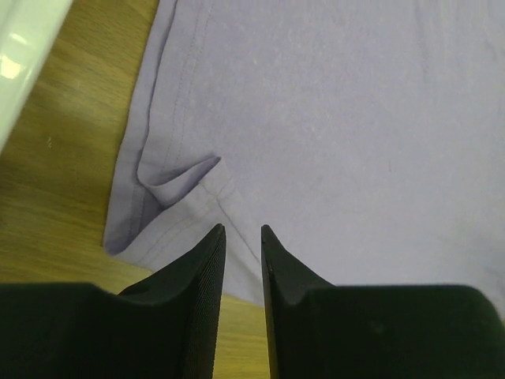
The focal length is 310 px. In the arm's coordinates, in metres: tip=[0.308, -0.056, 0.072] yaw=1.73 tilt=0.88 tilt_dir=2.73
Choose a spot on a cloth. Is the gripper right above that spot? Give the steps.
Cloth: pixel (335, 122)
Spot straight below the gripper: (197, 210)
Error right in the image ≈ 0.120 m
Error up in the image ≈ 0.057 m
Image right, in the arm's axes = (cos(yaw), sin(yaw)) = (cos(1.73), sin(1.73)) = (-0.159, 0.987)
Image up, in the arm's axes = (-sin(yaw), cos(yaw)) = (-0.987, -0.159)
Move = error right × image right + error up × image up = 0.120 × (-0.159, 0.987) + 0.057 × (-0.987, -0.159) = (-0.075, 0.109) m
Target = tip + move = (0.308, -0.056) + (-0.075, 0.109) = (0.233, 0.053) m
Distance to move = √((-0.075)² + 0.109²) = 0.132 m
Lined up (within 0.02 m)? 0.132 ≥ 0.02, so no
